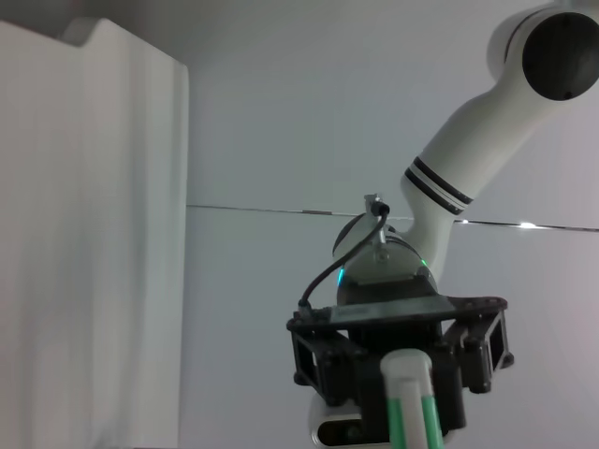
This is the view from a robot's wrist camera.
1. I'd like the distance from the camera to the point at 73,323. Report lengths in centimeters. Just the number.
35.9
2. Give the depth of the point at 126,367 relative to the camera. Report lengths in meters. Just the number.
0.516
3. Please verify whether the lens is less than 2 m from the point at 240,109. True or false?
True
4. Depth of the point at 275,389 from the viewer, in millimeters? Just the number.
874
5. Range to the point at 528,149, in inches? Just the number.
32.9
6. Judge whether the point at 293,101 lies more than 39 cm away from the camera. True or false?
True
